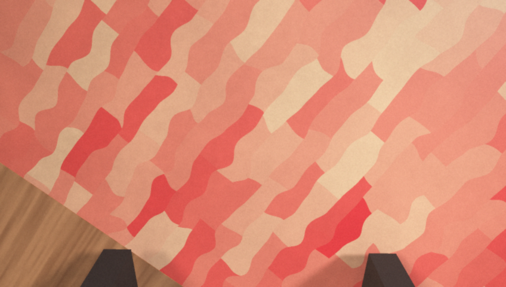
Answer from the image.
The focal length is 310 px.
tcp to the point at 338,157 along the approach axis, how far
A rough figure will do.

16 mm

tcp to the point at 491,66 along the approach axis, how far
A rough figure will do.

20 mm

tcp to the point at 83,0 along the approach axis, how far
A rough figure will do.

37 mm

